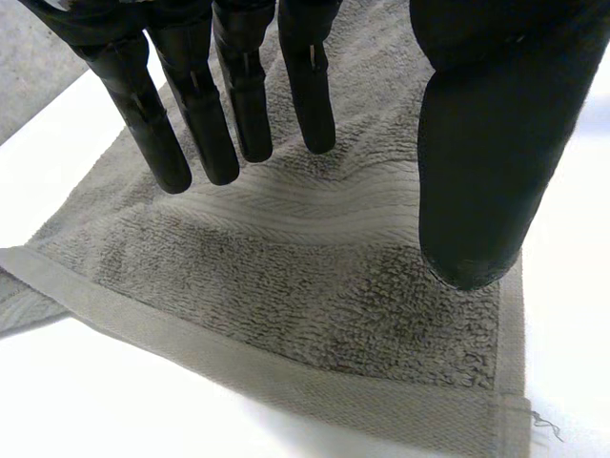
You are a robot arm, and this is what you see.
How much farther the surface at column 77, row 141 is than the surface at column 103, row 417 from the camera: 298 mm.
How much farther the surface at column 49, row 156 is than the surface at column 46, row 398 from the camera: 290 mm.
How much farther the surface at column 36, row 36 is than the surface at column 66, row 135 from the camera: 139 mm.
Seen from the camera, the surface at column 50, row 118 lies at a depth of 606 mm.
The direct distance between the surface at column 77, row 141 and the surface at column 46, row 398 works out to 384 mm.
